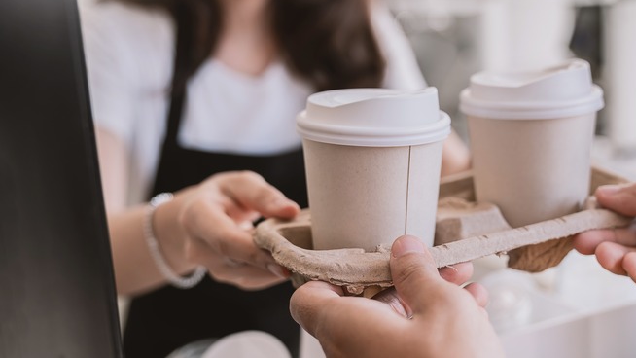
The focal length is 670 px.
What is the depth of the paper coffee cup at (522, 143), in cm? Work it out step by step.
Endpoints: (531, 70), (531, 224)
True size ≈ 13.5 cm
Size in pixels = 224 − 70 = 154 px
Distance = focal length × true size ÷ size in pixels = 670 × 13.5 ÷ 154 = 58.7 cm
